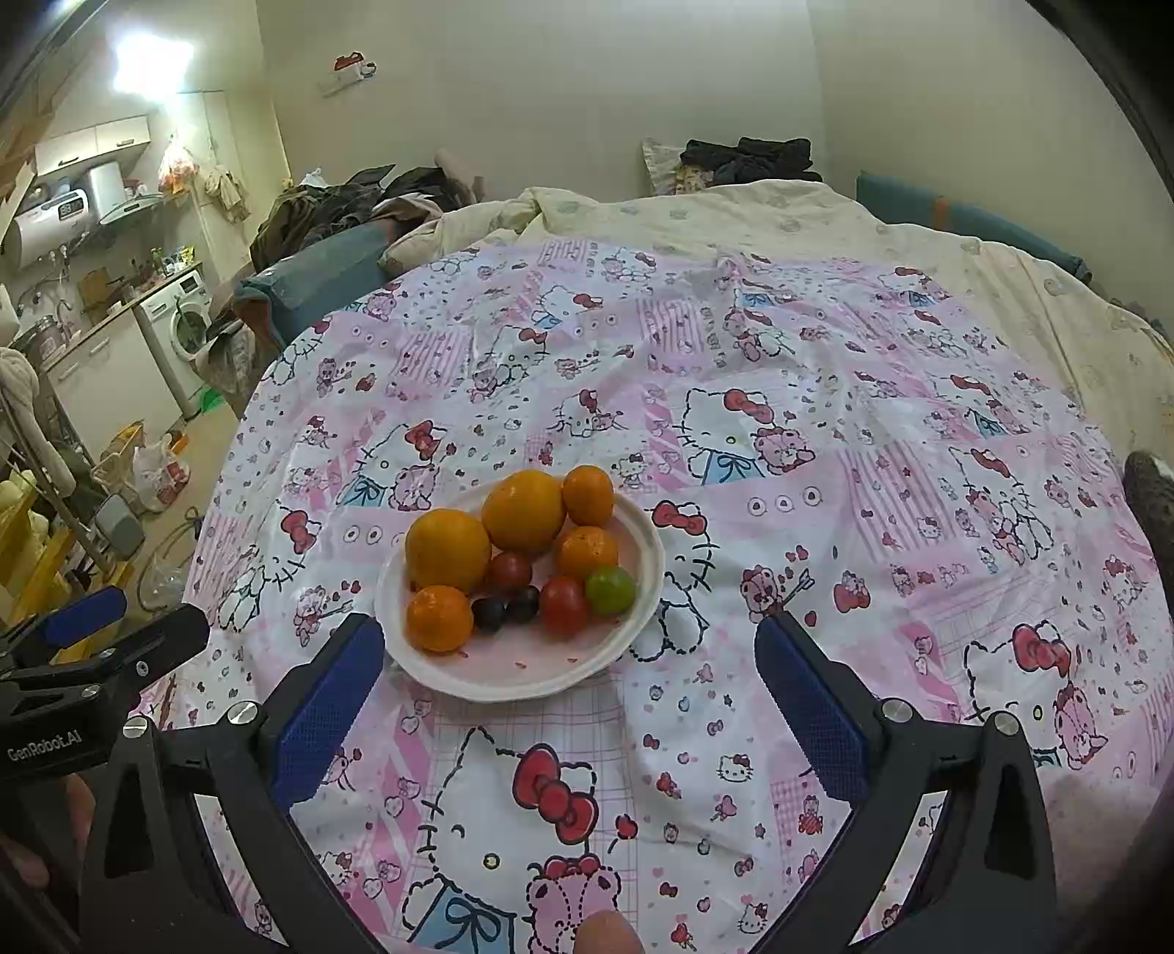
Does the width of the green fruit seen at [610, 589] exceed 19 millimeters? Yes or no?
yes
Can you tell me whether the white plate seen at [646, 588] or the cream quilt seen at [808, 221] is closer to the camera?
the white plate
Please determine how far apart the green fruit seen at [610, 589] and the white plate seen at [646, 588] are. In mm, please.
about 24 millimeters
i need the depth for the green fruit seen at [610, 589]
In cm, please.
about 26.9 centimeters
